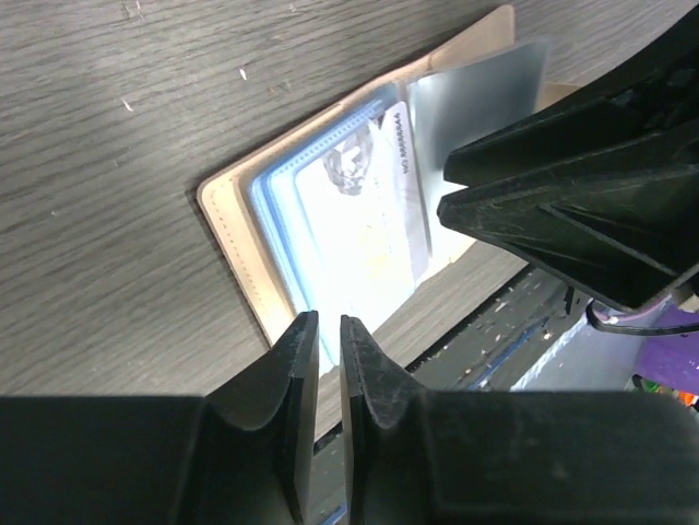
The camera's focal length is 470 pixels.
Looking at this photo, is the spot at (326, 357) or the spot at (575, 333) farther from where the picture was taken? spot at (575, 333)
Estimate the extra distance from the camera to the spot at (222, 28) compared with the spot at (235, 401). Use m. 0.050
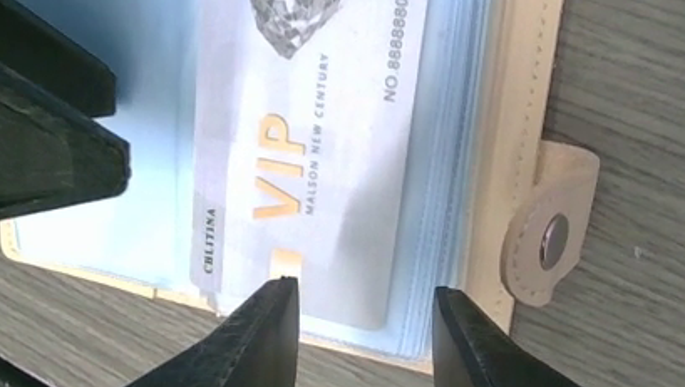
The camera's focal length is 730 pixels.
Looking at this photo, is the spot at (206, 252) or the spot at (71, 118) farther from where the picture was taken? spot at (206, 252)
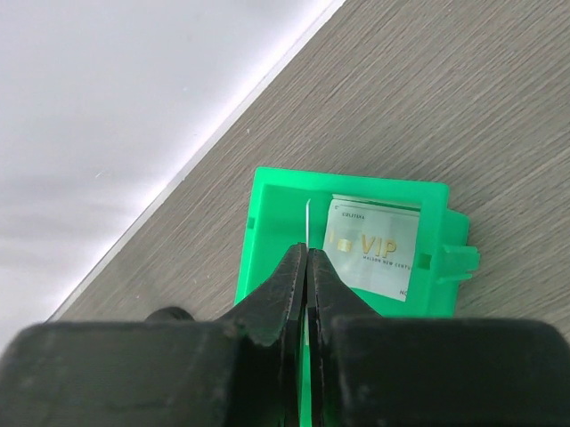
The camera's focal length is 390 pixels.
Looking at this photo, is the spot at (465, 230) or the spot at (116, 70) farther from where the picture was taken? spot at (116, 70)
